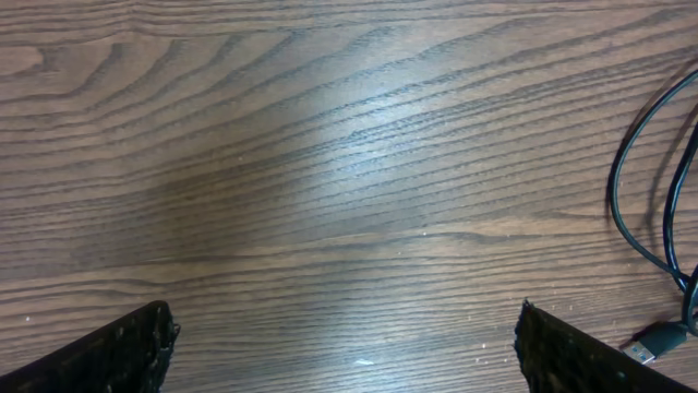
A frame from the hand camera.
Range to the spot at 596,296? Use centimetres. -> About 23.8 centimetres
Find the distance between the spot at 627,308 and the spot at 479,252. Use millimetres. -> About 118 millimetres
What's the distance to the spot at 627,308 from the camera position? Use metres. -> About 0.242 metres
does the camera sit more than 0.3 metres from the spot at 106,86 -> No
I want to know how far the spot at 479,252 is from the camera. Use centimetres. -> About 22.5 centimetres
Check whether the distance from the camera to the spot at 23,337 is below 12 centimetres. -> No
